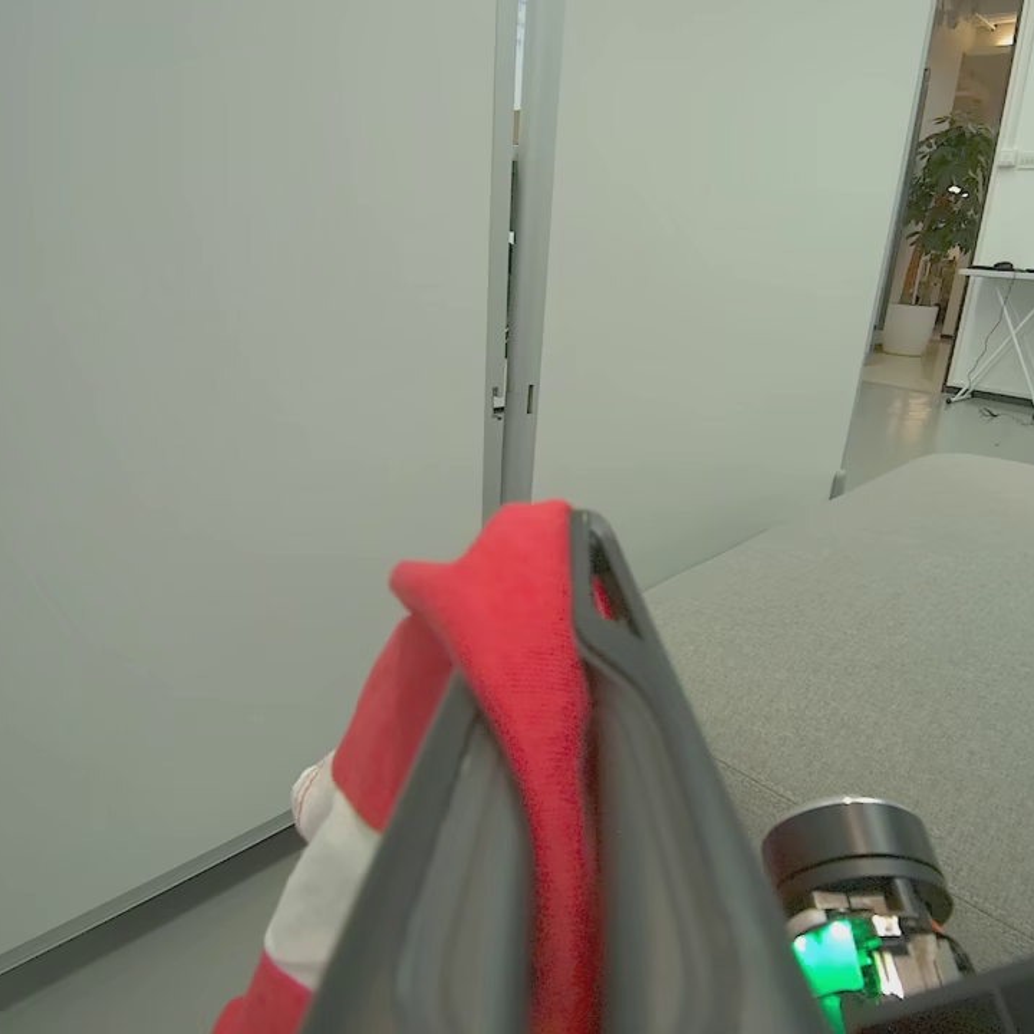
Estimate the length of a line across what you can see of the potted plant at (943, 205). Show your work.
Actual size ~ 133.9 cm
Edges: (915, 353), (962, 112)
Apparent size = sqrt((962 - 915)**2 + (353 - 112)**2) = 246 px
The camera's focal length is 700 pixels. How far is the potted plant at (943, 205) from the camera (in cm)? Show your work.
Distance from the camera = focal length * actual size / apparent size = 700 * 133.9 / 246 = 381.0 cm
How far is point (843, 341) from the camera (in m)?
1.339
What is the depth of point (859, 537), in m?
0.770
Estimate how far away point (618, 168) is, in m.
0.804
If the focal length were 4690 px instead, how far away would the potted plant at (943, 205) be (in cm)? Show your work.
Distance from the camera = focal length * actual size / apparent size = 4690 * 133.9 / 246 = 2552.8 cm
